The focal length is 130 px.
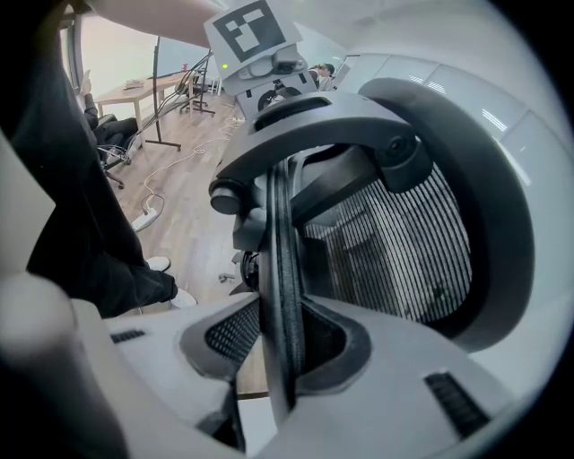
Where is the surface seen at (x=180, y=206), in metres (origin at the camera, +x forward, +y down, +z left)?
(1.032, -0.201, 0.968)

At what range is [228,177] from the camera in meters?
0.108

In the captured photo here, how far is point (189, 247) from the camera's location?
0.933m

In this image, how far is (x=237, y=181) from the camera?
0.110m

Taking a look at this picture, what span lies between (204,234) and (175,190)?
579 millimetres

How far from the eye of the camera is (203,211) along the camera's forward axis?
1112mm

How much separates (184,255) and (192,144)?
57.98 inches

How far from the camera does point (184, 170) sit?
3.915 ft

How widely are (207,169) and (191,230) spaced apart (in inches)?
30.23

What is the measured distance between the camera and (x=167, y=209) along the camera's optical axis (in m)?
0.966

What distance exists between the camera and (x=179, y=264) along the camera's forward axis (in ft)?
2.797

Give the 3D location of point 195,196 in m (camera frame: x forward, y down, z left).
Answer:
(1.134, -0.308, 0.887)

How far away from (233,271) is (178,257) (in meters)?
0.454

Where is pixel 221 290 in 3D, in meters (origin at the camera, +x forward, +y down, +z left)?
(0.897, 0.456, 0.494)

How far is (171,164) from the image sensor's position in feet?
3.773

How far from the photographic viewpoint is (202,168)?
130.5cm

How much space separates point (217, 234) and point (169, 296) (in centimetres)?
60.0
